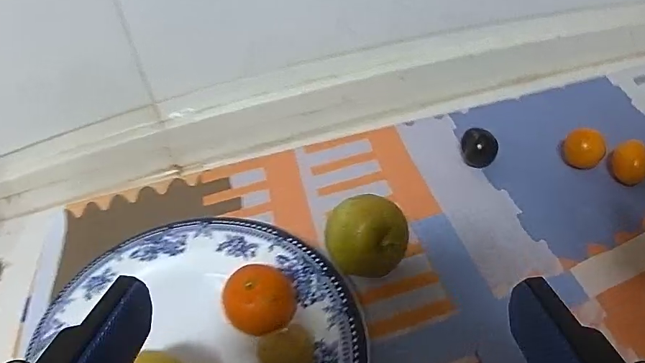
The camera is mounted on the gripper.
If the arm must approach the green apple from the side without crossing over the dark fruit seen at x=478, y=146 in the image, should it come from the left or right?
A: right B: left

B

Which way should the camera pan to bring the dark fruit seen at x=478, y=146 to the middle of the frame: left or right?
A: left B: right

B

